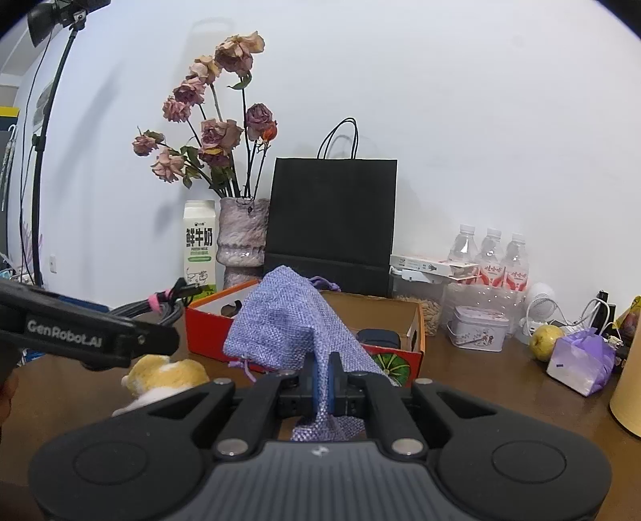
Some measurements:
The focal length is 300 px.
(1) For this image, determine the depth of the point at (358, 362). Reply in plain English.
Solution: The depth is 14.1 cm.
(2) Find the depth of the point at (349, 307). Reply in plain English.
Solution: Its depth is about 55.5 cm.
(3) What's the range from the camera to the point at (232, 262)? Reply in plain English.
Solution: 60.6 cm or so.
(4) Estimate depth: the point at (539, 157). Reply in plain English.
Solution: Roughly 49.0 cm.
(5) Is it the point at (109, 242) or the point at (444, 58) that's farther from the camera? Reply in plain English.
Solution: It's the point at (109, 242).
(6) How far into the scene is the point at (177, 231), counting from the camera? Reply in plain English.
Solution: I'd say 78.9 cm.
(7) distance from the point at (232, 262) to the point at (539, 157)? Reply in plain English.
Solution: 73.2 cm
